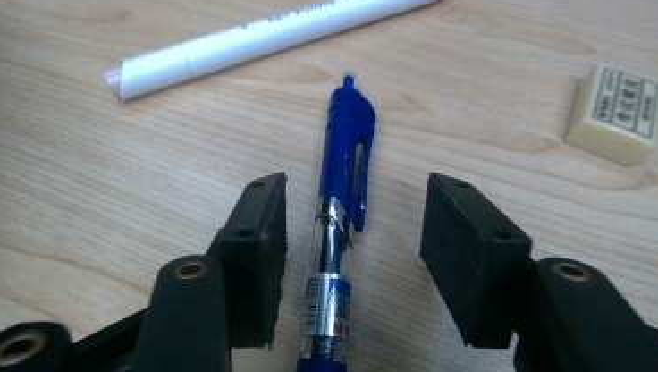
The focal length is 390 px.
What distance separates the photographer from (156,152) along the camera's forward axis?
0.419 feet

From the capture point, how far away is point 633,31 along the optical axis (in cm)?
17.1

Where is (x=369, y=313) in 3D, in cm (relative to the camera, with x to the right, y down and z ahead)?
(1.1, 3.4, 10.4)

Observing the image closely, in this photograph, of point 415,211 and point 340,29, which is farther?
point 340,29

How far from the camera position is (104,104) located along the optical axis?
13.8cm

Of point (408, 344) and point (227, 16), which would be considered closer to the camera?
point (408, 344)

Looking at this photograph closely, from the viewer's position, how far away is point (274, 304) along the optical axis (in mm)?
87

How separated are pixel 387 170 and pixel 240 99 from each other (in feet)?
0.195

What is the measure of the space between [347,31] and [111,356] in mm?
145

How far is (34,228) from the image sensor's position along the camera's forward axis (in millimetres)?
112

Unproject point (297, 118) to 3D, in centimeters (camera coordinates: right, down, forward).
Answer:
(-1.1, -2.4, 13.8)

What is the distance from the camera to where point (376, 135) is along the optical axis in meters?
0.135

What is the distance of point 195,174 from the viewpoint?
12.4 centimetres

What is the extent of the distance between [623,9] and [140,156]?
0.213 metres

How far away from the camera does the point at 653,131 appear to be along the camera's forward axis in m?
0.125

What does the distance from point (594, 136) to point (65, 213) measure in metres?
0.170

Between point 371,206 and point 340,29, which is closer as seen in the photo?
point 371,206
